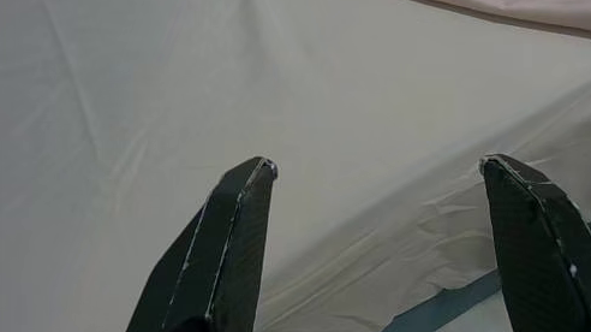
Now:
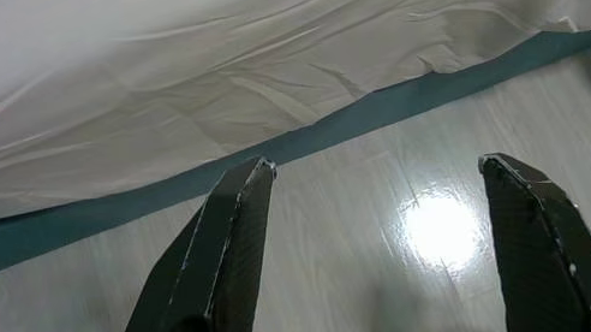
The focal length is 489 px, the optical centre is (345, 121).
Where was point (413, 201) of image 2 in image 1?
out of view
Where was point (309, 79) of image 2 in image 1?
[331, 328]
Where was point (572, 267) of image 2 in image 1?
on the gripper
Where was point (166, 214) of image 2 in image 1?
out of view
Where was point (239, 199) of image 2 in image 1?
on the gripper
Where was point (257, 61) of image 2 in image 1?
[284, 323]
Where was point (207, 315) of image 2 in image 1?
on the gripper
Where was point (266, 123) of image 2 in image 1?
out of view
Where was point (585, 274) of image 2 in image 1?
on the gripper
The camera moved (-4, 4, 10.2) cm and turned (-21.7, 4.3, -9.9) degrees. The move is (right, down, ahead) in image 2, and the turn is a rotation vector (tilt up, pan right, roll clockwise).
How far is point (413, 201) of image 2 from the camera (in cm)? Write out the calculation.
Same point in image 1: out of view, so can't triangulate
Depth ≈ 73.3 cm
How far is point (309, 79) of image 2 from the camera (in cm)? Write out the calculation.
Same point in image 1: (331, 328)
Lens distortion: small
Without the rotation = (331, 328) rotated by (21.7, -4.3, 9.9) degrees = (279, 125)
Shift in y = 125 - 79 = 46 px
Pixels from centre = 125 - 121 = 4 px
Depth = (focal length · move down - pixels from centre · move ahead) / shift = (489 · 4 - 4 · 10.2) / 46 = (1956 - 40.8) / 46 = 1915.2 / 46 = 41.6 cm
